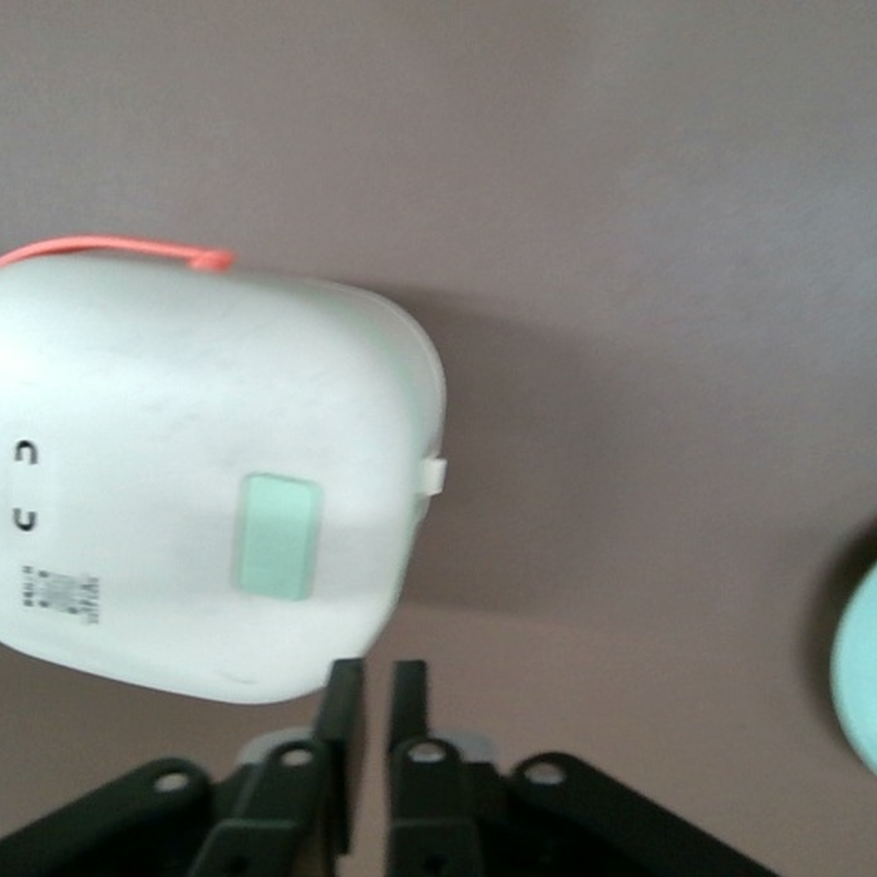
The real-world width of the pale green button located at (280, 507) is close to 3 centimetres.
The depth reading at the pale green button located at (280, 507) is 24 centimetres.
